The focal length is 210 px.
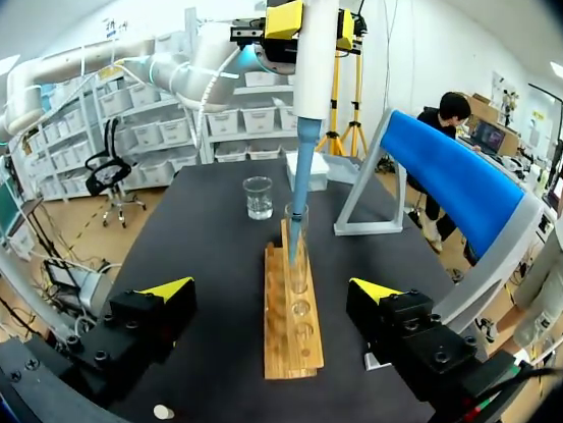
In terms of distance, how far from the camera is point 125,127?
1.688 meters

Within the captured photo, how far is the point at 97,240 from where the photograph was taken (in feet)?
4.791

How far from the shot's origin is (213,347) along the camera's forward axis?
260 millimetres

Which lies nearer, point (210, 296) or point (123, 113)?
point (210, 296)

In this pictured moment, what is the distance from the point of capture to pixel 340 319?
0.295 m

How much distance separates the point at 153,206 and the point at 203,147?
77.5 cm

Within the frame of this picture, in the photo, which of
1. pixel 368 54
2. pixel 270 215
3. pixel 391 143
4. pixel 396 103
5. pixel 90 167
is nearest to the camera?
pixel 391 143

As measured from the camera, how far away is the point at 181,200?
0.579 m

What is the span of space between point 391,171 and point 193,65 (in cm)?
257.7

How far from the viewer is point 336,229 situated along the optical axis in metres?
0.452

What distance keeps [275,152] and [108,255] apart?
5.934ft

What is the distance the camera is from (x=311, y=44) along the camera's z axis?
101mm

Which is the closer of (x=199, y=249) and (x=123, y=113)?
(x=199, y=249)

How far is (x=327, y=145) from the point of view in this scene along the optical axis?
200.1 centimetres

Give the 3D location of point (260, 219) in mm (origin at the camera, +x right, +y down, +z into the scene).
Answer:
(-50, 19, 501)

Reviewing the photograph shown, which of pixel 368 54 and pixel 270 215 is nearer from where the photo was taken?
pixel 270 215

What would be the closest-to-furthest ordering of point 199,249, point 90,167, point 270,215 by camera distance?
point 199,249, point 270,215, point 90,167

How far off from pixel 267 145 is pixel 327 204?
1.754 meters

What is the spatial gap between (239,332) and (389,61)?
269.7cm

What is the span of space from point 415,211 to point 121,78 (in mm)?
3416

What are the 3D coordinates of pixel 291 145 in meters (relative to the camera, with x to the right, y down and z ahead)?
(0.109, -0.687, 2.164)

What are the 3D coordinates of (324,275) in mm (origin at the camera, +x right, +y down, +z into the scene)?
(77, 114, 367)

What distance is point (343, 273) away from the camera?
0.368 meters
